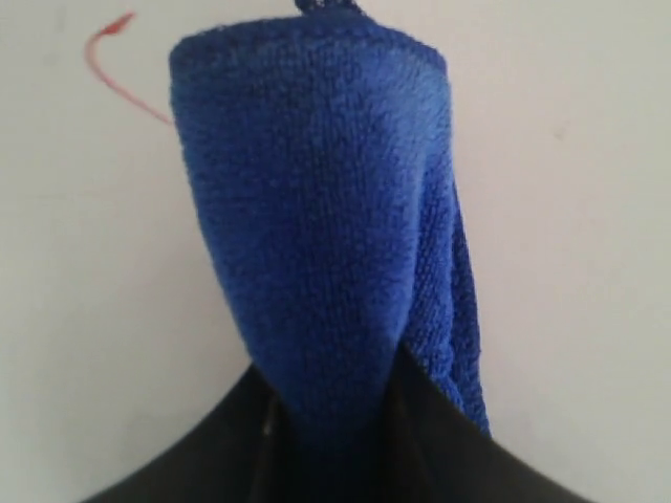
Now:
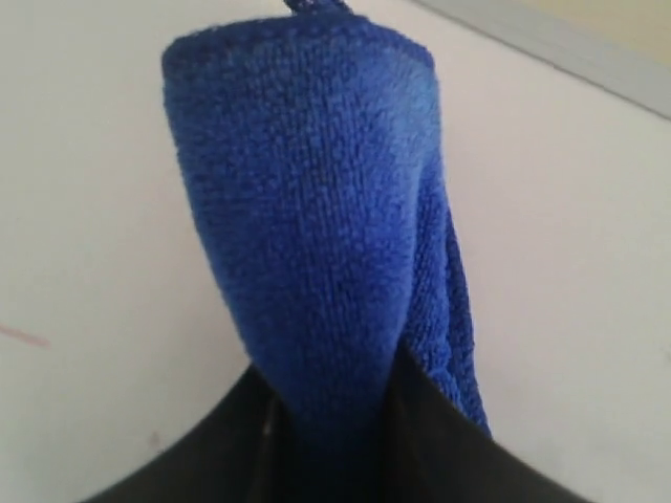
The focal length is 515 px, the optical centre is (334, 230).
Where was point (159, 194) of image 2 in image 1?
hidden
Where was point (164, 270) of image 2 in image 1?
hidden
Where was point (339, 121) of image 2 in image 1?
moved
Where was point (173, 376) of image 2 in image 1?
hidden
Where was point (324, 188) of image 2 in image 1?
moved
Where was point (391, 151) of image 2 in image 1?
moved
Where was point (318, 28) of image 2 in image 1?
moved
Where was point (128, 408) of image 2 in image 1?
hidden
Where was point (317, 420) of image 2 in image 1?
on the gripper
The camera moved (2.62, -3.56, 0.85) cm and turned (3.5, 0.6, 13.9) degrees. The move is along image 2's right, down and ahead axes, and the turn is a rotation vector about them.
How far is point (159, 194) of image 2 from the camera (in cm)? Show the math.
Same point in image 1: hidden, so can't triangulate
Depth ≈ 15.3 cm
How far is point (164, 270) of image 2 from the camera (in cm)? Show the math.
Same point in image 1: hidden, so can't triangulate
Depth ≈ 14.7 cm
